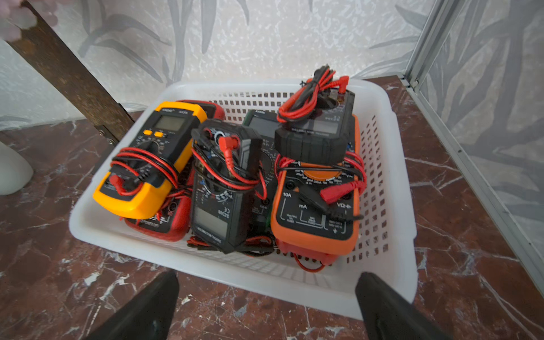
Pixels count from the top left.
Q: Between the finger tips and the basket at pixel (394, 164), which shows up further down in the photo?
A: The finger tips are further down in the photo.
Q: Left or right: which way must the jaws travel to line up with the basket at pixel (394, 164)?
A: Right, as far as I can tell.
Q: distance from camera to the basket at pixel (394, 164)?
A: I'd estimate 0.191m.
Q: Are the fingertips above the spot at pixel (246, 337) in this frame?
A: Yes.
